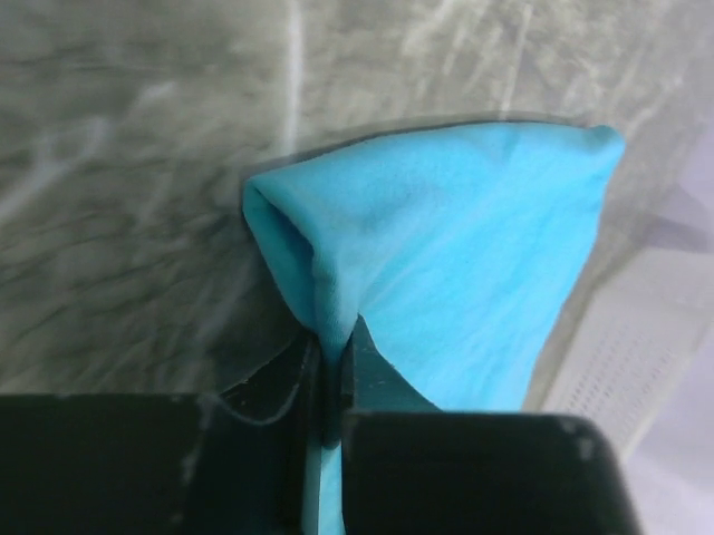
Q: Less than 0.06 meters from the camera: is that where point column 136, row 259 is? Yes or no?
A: no
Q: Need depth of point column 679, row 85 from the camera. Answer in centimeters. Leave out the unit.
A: 36.3
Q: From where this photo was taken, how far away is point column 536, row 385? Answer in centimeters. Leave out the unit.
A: 48.8
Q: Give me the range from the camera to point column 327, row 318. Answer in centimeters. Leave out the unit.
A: 12.0
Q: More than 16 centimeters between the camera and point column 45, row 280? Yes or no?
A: no
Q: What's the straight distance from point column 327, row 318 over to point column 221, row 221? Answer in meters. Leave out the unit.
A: 0.038
